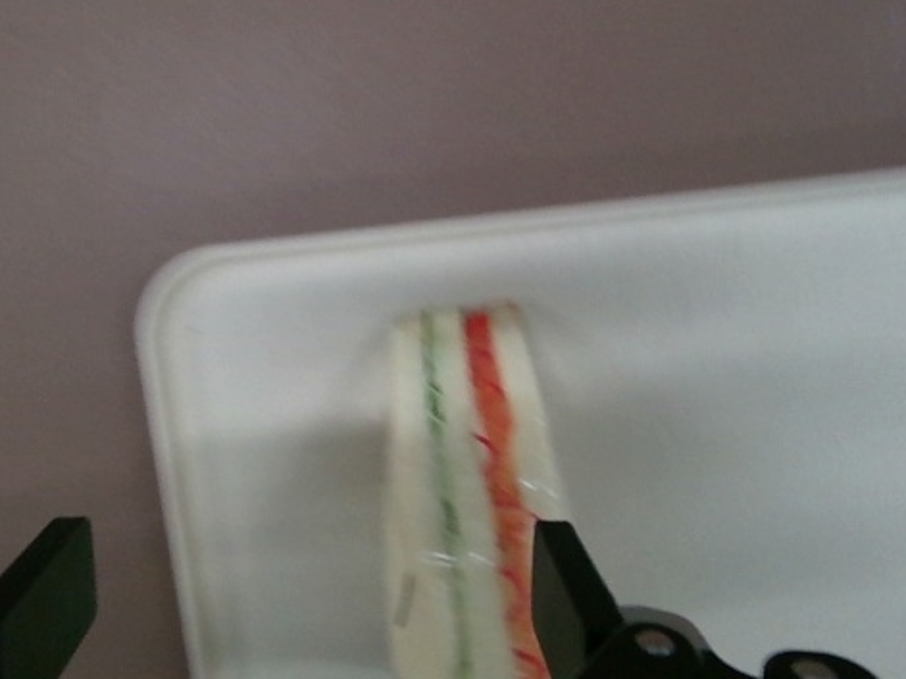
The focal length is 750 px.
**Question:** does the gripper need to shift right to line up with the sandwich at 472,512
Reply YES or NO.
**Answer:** YES

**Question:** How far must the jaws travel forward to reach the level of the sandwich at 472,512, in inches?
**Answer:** Approximately 2.6 in

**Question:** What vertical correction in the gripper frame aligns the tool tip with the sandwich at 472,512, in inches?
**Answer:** Down: 1.1 in

